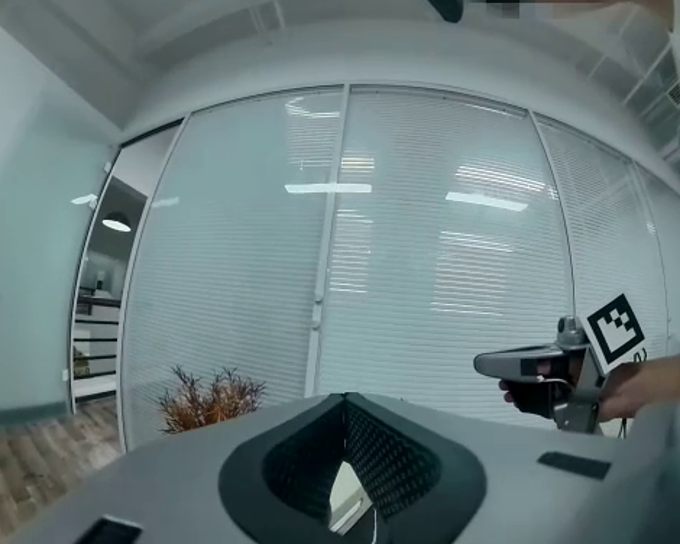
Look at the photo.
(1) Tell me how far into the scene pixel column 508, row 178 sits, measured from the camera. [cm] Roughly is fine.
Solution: 82
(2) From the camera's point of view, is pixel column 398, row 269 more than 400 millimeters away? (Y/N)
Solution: Y
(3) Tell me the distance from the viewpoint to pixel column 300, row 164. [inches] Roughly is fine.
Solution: 38
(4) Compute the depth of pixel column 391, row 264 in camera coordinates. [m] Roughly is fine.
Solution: 0.80
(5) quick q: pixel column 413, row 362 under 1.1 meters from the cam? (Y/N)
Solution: Y
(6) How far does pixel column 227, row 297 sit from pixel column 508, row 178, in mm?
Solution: 1346
